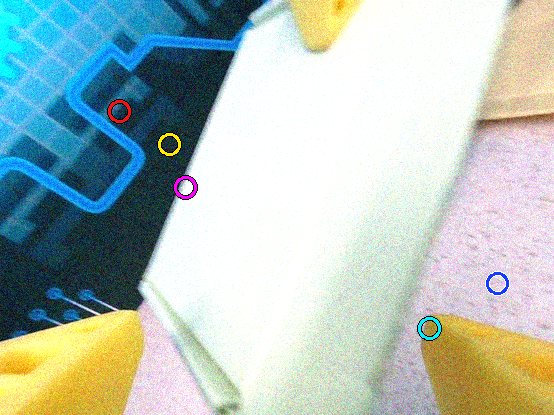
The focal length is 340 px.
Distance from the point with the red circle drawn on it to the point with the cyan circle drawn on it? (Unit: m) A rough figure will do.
Approx. 0.57 metres.
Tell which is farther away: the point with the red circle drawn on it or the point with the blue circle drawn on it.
The point with the red circle drawn on it.
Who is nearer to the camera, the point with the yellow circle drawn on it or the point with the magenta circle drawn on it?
The point with the magenta circle drawn on it.
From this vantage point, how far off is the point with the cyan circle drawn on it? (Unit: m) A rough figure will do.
Approx. 0.09 metres.
